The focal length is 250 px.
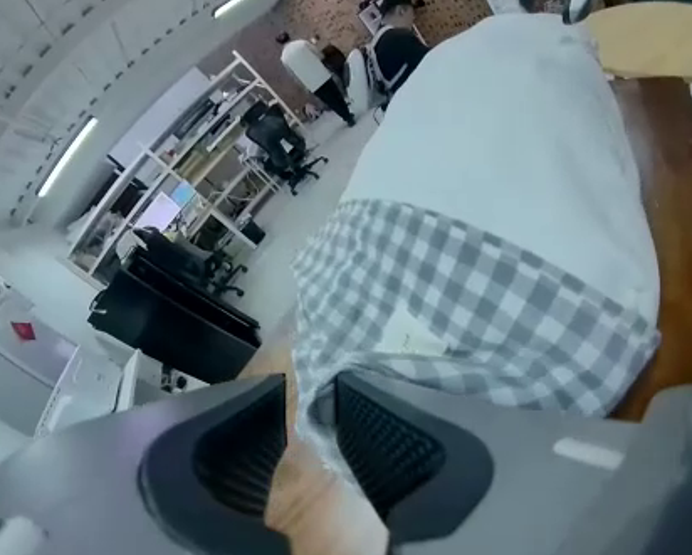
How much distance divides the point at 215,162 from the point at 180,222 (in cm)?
97.8

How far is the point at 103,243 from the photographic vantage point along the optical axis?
2662 millimetres

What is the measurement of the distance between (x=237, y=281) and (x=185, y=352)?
133.4 cm

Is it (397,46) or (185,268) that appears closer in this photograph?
(397,46)

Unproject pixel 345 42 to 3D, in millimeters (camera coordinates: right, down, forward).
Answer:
(135, -3868, 3260)

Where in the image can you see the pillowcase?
(472, 305)

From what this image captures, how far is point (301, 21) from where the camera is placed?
3.124 meters

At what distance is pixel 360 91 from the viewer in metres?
1.415

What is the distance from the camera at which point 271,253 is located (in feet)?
7.830

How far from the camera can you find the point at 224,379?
1.387 meters

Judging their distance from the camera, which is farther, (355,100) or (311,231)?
(311,231)

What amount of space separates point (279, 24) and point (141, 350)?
5.590 m

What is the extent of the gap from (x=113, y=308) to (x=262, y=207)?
2.718 metres

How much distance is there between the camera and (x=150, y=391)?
1.492 metres

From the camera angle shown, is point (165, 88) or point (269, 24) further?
point (269, 24)

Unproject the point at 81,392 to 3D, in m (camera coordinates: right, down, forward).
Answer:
(-0.971, 0.477, 0.621)

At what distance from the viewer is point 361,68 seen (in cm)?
129.5

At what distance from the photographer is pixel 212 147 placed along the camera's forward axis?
2787 millimetres
